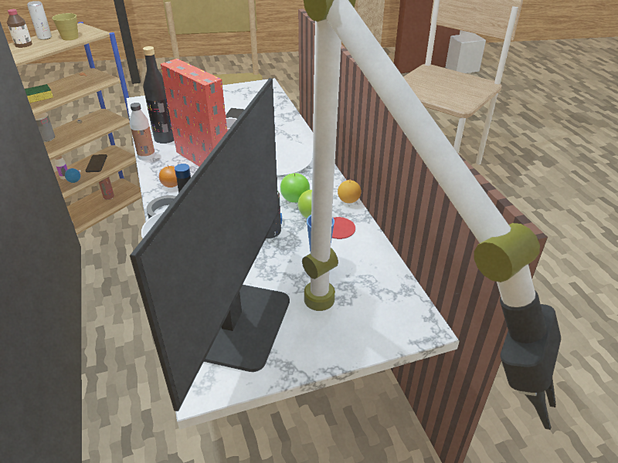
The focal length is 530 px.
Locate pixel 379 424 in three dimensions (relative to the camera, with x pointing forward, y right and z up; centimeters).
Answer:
(167.6, 22.4, -61.4)

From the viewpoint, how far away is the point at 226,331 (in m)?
1.107

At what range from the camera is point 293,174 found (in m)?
1.453

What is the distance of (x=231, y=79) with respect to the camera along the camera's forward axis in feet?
8.599

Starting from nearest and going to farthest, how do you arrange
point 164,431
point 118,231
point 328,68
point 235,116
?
point 328,68 < point 164,431 < point 235,116 < point 118,231

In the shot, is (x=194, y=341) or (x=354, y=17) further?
(x=194, y=341)

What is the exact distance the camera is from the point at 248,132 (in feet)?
3.185

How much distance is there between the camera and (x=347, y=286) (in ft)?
4.012

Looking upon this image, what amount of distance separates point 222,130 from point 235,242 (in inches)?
23.75

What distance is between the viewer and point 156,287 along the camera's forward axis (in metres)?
0.714

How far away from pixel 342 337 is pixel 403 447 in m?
0.708

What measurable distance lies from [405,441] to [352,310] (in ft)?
2.285

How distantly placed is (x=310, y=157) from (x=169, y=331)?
964mm

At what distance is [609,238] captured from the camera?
7.855 ft

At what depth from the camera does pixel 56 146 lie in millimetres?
2226

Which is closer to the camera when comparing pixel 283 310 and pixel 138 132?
pixel 283 310

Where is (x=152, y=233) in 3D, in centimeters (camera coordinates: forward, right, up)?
(68.1, -20.2, -0.2)
